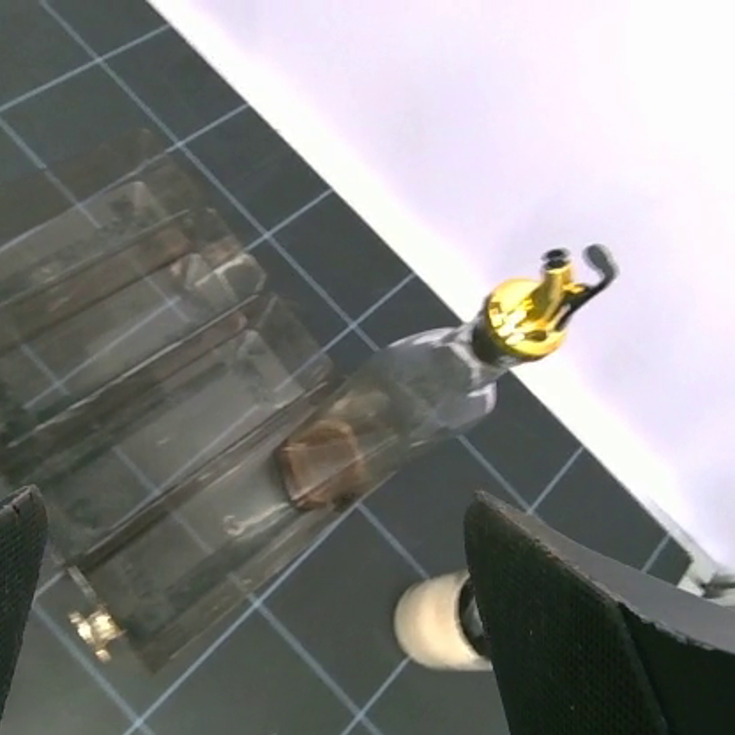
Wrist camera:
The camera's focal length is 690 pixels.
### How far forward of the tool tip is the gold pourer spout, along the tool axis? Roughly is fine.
5 inches.

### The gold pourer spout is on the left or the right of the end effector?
Right.

